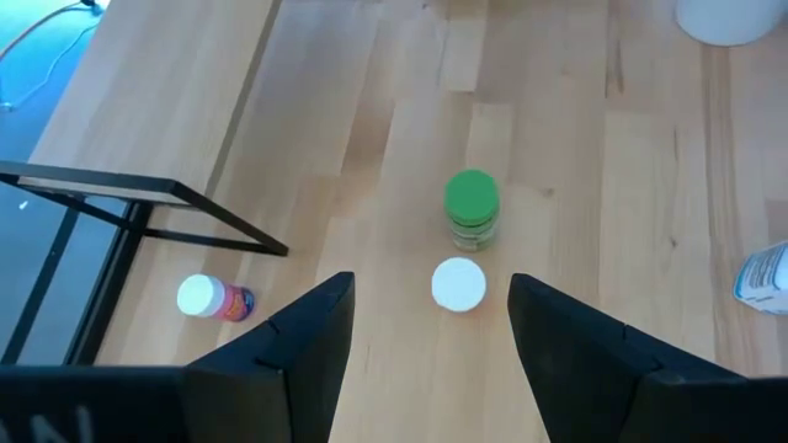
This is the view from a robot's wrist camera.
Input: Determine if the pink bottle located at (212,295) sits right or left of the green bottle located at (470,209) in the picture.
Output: left
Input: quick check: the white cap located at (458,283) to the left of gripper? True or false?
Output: false
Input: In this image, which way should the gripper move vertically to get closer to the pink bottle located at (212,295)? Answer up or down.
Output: down
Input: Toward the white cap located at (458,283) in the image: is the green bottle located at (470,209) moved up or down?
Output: down
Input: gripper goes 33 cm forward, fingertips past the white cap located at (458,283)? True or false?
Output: true
